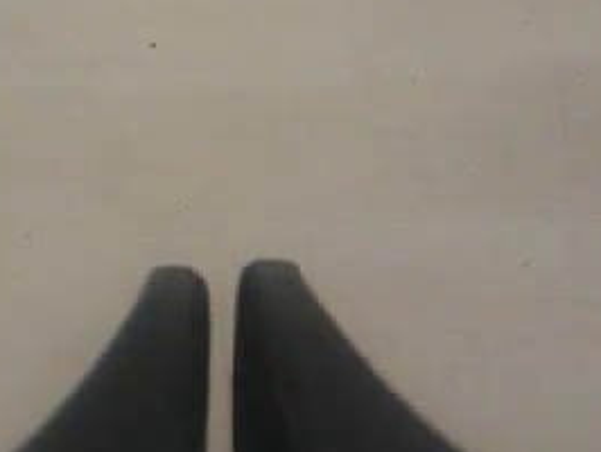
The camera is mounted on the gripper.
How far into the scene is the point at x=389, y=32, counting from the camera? 0.502 m.
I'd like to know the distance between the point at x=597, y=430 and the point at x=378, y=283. 0.082 m.
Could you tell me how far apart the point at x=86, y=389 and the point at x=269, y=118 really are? 0.366 m.
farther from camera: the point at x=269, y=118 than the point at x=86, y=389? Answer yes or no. Yes.
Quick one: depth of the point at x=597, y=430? 0.337 m.
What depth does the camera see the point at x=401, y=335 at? 0.362 m.
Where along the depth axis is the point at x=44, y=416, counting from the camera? 0.333 m.
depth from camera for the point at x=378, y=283 0.379 m.
